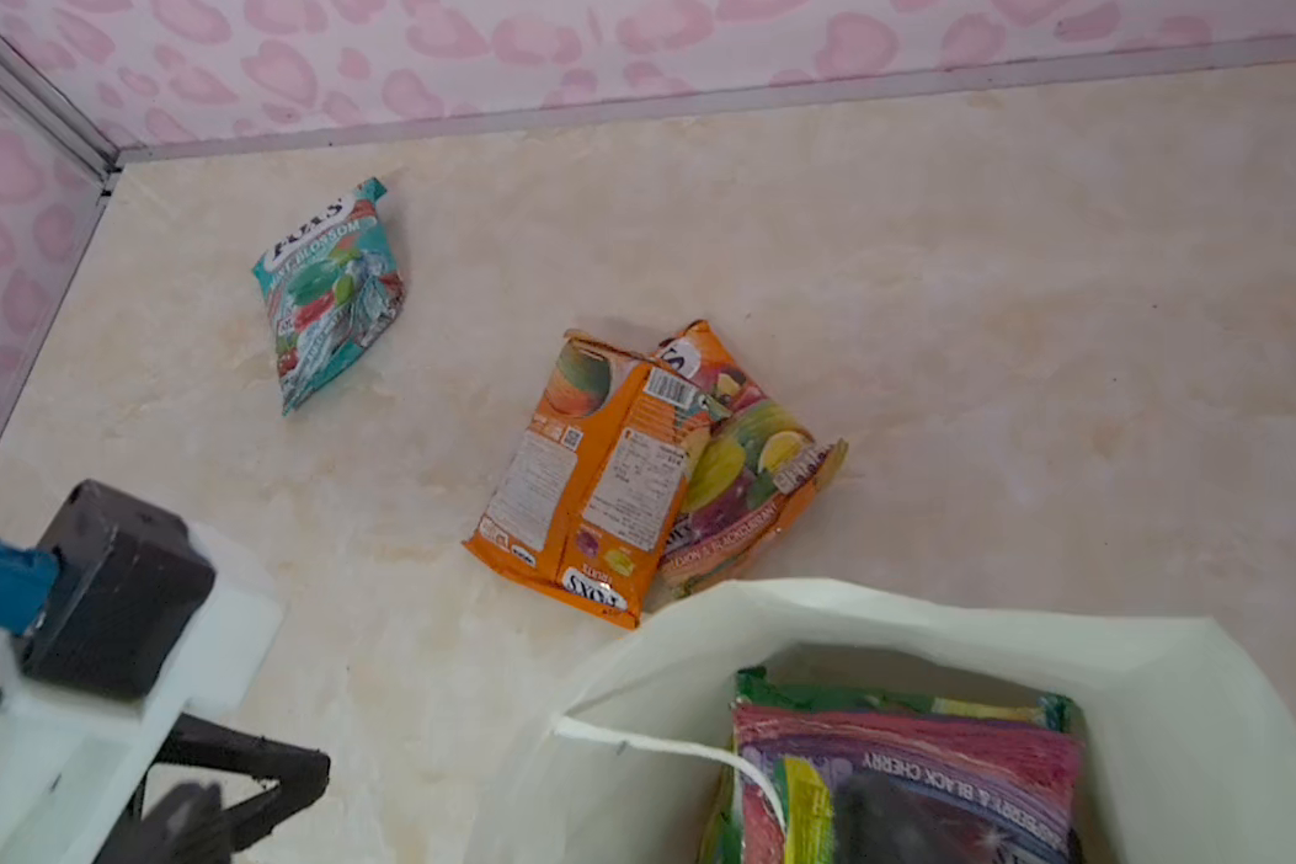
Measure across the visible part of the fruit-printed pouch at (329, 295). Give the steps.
Real size ≈ 11.4 cm
Opposite edges: (266, 309), (401, 281)
Size in pixels = √((401 − 266)² + (309 − 281)²) = 138 px
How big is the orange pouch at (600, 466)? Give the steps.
Real size ≈ 14.9 cm
Opposite edges: (547, 592), (647, 356)
Size in pixels = √((647 − 547)² + (592 − 356)²) = 256 px
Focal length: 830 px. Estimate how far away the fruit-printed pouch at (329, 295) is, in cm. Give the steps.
Depth = focal length × real size / size in pixels = 830 × 11.4 / 138 = 68.6 cm
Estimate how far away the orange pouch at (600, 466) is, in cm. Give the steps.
Depth = focal length × real size / size in pixels = 830 × 14.9 / 256 = 48.3 cm
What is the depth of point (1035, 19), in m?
0.565
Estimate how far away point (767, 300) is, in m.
0.561
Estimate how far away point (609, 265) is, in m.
0.617
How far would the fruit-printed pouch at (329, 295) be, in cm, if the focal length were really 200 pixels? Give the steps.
Depth = focal length × real size / size in pixels = 200 × 11.4 / 138 = 16.5 cm
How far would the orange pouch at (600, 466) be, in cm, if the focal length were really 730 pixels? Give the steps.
Depth = focal length × real size / size in pixels = 730 × 14.9 / 256 = 42.5 cm
